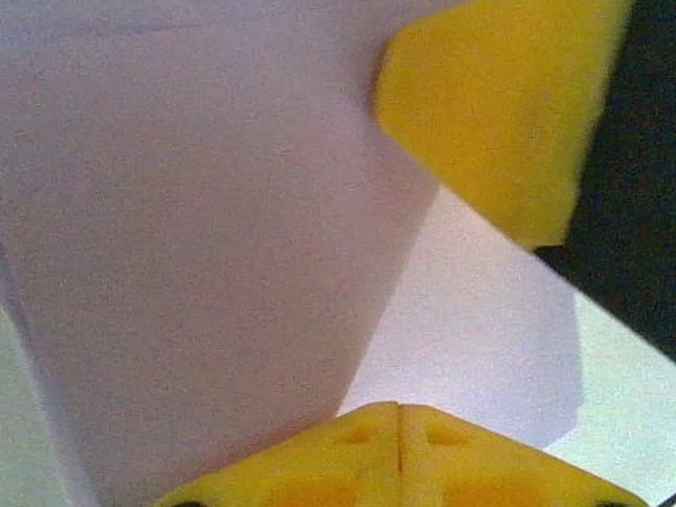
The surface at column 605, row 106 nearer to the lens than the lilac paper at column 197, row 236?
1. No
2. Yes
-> 2
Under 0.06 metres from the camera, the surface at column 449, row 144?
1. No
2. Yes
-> 1
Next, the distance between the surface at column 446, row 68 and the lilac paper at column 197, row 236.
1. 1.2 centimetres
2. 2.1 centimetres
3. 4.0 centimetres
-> 3
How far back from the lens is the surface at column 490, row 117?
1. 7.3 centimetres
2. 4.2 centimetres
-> 1
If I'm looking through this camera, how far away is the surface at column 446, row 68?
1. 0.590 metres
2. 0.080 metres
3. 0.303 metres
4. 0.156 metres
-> 2
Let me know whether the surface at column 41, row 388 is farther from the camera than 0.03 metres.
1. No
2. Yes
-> 2
